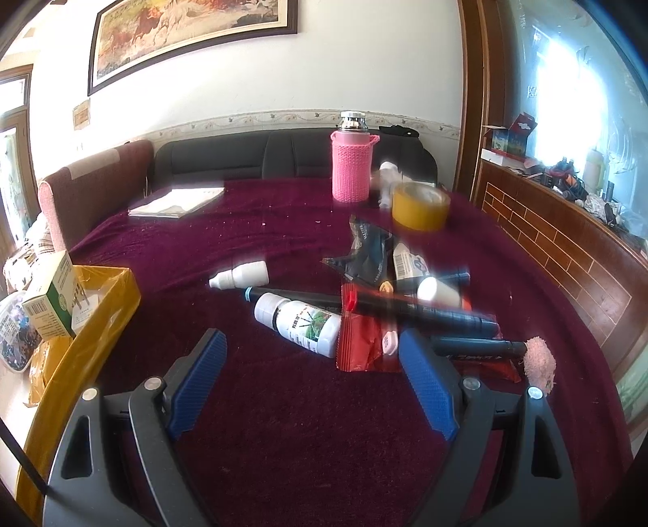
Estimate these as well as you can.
deeper of the counter at (284,405) and the point at (306,285) - the point at (306,285)
the white bottle at (300,324) to the counter at (284,405) straight line - 6.2 cm
greater camera distance (the point at (354,54), the point at (120,299)) - the point at (354,54)
deeper object, the point at (351,320) vs the point at (335,127) - the point at (335,127)
camera depth of the white bottle at (300,324) - 18.4 cm
front-most of the point at (458,159), the point at (318,182) - the point at (318,182)
